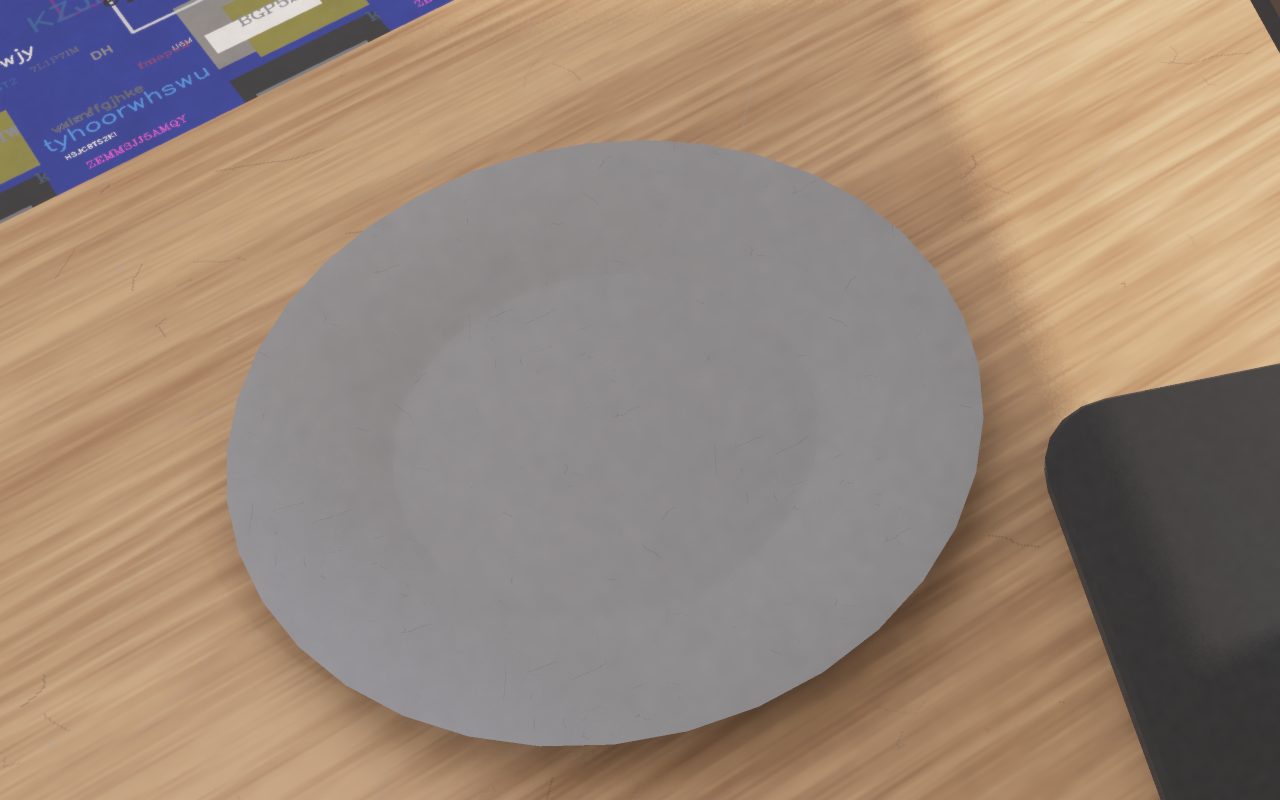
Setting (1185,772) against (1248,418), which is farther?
(1248,418)

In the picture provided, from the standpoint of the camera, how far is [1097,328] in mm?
642

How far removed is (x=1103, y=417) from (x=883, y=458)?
0.226 feet

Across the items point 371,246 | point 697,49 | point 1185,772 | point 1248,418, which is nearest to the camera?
point 1185,772

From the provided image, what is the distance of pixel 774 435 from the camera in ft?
2.050

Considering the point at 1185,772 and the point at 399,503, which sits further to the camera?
the point at 399,503

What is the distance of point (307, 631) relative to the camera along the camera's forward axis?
584 millimetres

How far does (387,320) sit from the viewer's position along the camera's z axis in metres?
0.666

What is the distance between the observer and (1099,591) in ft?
1.866

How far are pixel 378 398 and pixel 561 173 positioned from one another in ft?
0.352

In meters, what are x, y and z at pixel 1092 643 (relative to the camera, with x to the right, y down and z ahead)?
(0.131, 0.070, 0.570)

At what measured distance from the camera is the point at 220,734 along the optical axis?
585mm

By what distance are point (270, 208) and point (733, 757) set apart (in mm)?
285

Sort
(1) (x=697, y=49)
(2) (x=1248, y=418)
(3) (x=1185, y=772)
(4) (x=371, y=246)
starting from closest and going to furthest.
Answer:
(3) (x=1185, y=772)
(2) (x=1248, y=418)
(4) (x=371, y=246)
(1) (x=697, y=49)

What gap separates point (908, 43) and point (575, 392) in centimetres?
20.0

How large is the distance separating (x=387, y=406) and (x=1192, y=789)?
28.0cm

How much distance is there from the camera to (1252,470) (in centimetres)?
58.8

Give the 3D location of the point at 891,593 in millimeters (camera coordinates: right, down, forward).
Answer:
(72, 56, 568)

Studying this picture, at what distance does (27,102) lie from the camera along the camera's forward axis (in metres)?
1.728

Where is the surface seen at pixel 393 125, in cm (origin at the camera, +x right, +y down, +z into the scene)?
(-9.3, -10.3, 74.1)

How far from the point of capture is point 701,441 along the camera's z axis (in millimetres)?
627

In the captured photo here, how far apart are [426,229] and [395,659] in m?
0.172
